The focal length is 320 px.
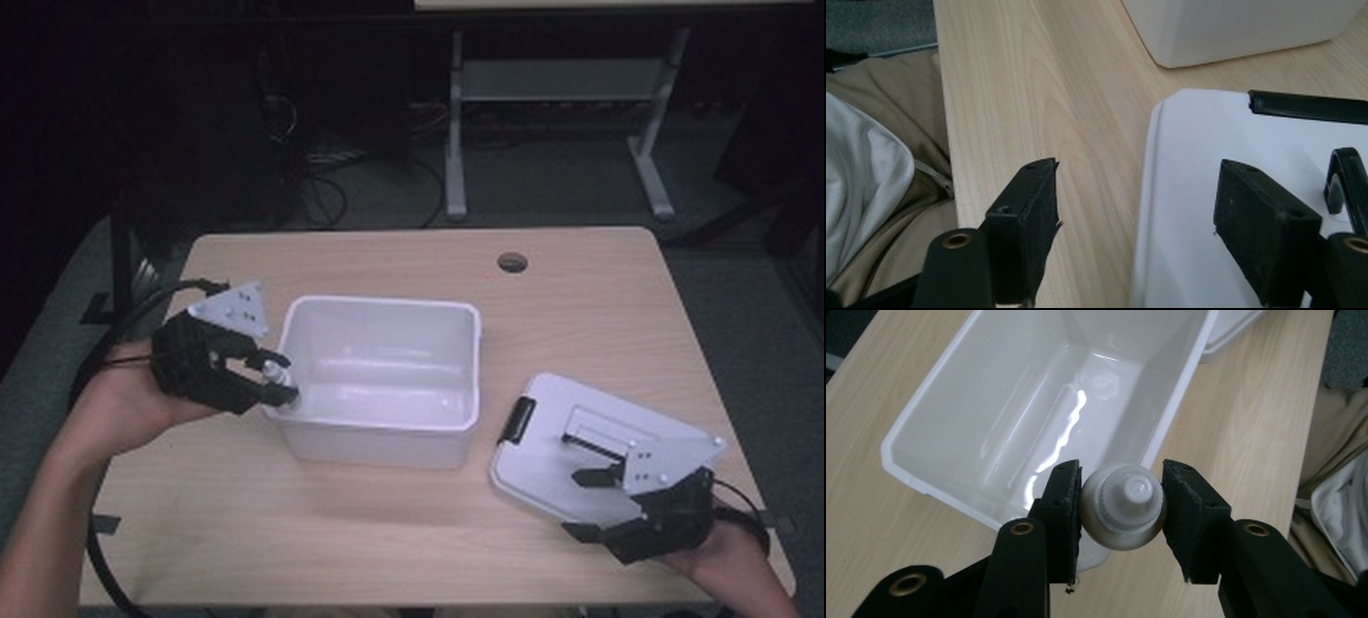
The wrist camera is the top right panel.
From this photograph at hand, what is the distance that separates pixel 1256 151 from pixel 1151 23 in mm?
115

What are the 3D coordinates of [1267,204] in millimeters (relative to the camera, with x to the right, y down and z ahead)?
(41, 12, 74)

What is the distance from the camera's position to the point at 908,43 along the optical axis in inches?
47.10

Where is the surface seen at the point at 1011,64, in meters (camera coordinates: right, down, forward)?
(-0.065, -0.069, 0.244)

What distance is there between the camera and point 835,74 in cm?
35.1

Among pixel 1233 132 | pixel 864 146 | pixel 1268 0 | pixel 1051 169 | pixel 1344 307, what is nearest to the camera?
pixel 1344 307

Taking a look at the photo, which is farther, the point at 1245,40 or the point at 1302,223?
the point at 1245,40

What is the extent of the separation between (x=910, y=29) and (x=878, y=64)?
3.517 ft

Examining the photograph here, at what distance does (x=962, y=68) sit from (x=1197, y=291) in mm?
220

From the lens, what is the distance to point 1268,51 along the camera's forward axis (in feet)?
0.787

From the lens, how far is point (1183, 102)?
0.609 ft

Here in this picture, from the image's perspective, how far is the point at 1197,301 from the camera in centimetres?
12.8

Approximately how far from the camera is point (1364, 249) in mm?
62

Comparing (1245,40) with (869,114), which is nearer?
(1245,40)

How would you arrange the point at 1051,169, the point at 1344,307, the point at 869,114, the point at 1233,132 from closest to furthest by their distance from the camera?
the point at 1344,307
the point at 1051,169
the point at 1233,132
the point at 869,114

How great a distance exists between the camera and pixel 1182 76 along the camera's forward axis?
0.768 feet

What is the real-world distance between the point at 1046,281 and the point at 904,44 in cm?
132.9

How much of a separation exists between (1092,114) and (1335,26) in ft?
0.647

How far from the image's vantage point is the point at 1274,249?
0.230ft

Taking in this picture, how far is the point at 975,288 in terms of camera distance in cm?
5.4

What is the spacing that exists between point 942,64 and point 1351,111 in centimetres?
27.8

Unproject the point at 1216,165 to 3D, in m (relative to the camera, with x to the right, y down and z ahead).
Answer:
(0.063, 0.006, 0.163)

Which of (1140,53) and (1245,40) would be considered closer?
(1245,40)
